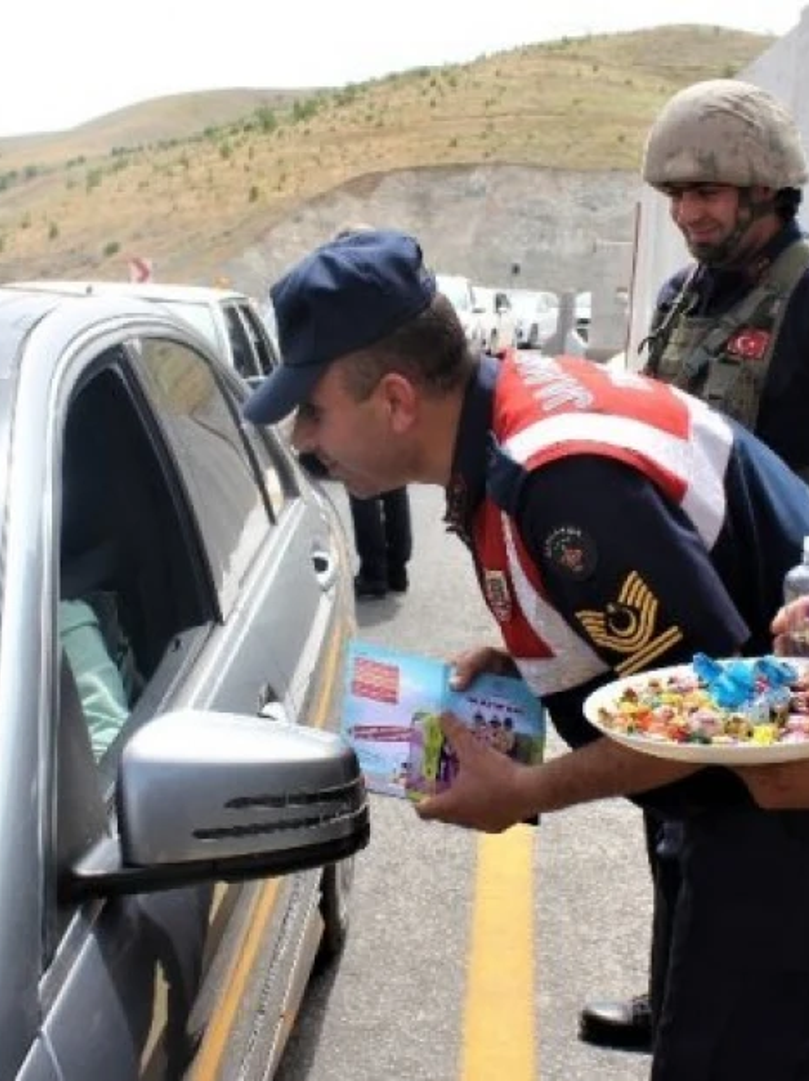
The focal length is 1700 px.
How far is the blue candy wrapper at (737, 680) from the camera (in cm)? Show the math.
Edges: (694, 675), (798, 677)
Real size: about 11.6 cm
Apparent size = sqrt((798 - 694)^2 + (677 - 675)^2) = 104 px
Distance from the camera = focal length * real size / apparent size = 1700 * 11.6 / 104 = 189.6 cm
